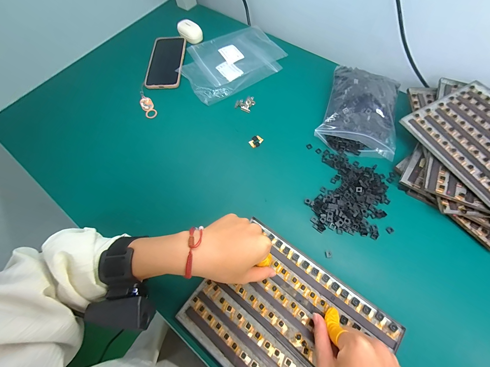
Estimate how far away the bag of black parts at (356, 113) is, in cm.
40.2
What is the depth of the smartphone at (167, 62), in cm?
50.4
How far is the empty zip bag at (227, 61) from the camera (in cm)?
50.2
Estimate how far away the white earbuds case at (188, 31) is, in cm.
53.2
